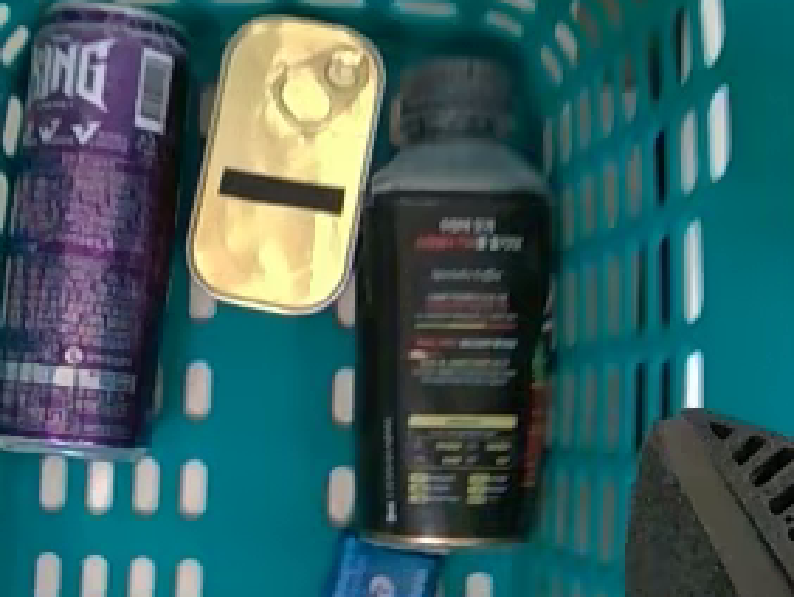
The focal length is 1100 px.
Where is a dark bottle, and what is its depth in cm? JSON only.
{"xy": [451, 322], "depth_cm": 35.6}
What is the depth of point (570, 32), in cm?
36.7
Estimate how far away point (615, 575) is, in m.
0.316
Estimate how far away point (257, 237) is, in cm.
37.7
